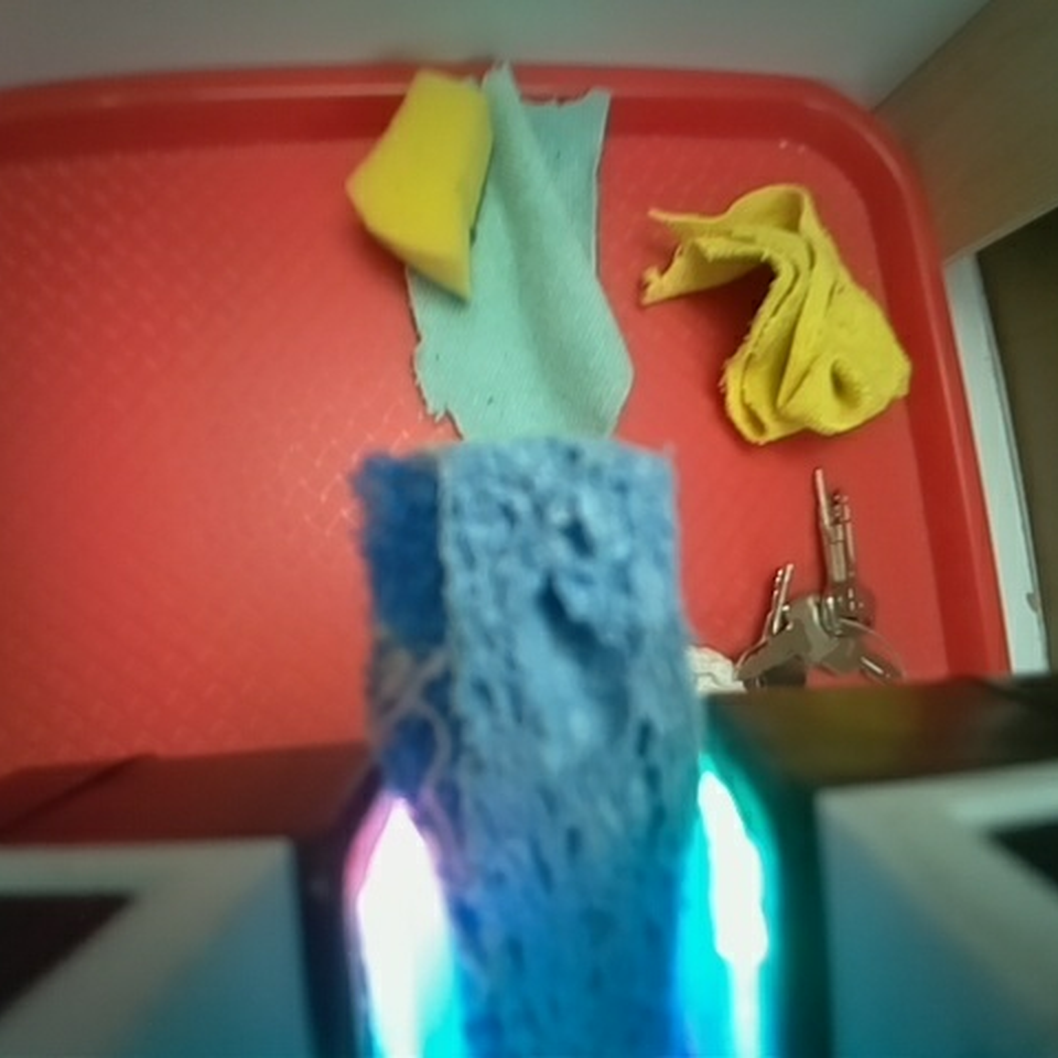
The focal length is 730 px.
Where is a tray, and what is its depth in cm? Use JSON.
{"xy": [155, 444], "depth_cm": 21.8}
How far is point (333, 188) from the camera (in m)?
0.234
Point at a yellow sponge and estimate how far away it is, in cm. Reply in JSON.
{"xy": [424, 197], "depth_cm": 21.0}
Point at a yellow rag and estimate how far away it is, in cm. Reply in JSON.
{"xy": [803, 322], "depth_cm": 23.7}
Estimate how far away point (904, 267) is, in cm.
27.8
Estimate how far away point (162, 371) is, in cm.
22.0
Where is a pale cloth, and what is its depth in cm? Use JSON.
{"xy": [538, 285], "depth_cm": 23.1}
